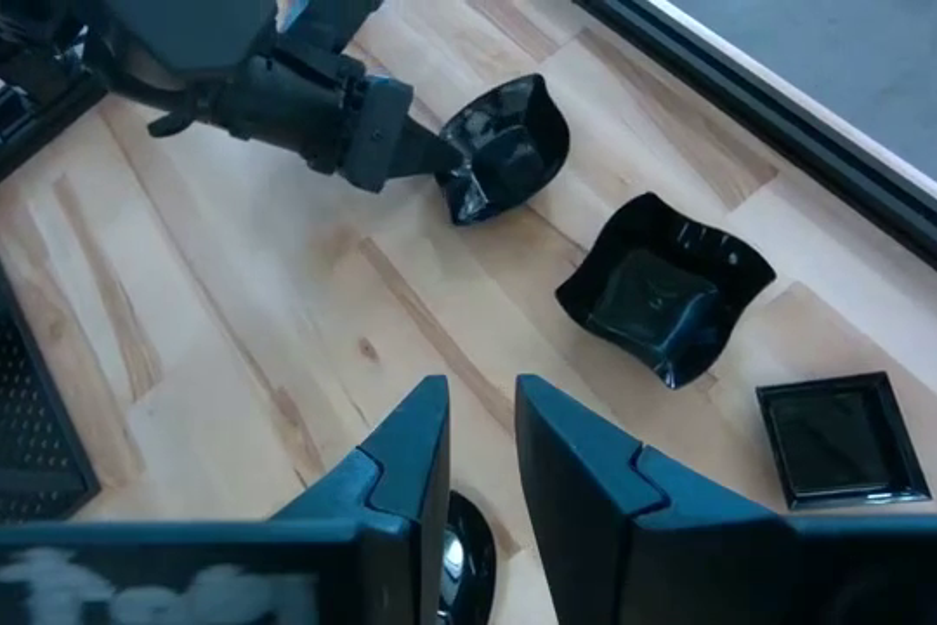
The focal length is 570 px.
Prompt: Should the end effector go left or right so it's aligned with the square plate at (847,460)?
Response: Pretty sure it's right.

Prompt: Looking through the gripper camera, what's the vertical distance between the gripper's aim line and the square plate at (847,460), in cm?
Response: I'd say 11.5 cm down.

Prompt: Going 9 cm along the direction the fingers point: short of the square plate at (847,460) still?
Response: yes

